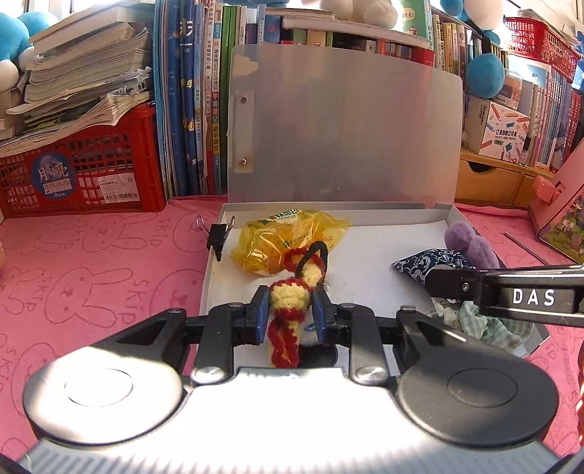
Input: Please tell me the depth of the bookshelf at (511, 160) as seen from the camera. Answer in centimetres.
Output: 36.4 cm.
Input: I need the actual distance from the bookshelf at (511, 160) to pixel (213, 97), not the on-screen one. Answer in centimetres.
Output: 49.7 cm.
Input: Distance from pixel (425, 172) to pixel (326, 312) (centimetres)?
Output: 30.3 cm.
Input: In three-dimensional space, how far apart are pixel (250, 70) and pixel (73, 266) (centimetres)?
Output: 30.2 cm.
Input: i need the depth for pixel (213, 97)
Answer in centimetres.
Output: 29.0 cm.
Input: Give me the depth of pixel (425, 172). Answer in centimetres.
Output: 33.5 cm.
Input: Between pixel (69, 118) and pixel (326, 312), which is further from where the shot was taken?
Output: Pixel (69, 118).
Input: Let me check the distance from pixel (196, 143) to pixel (69, 118). Answer in centimetres.
Output: 16.9 cm.
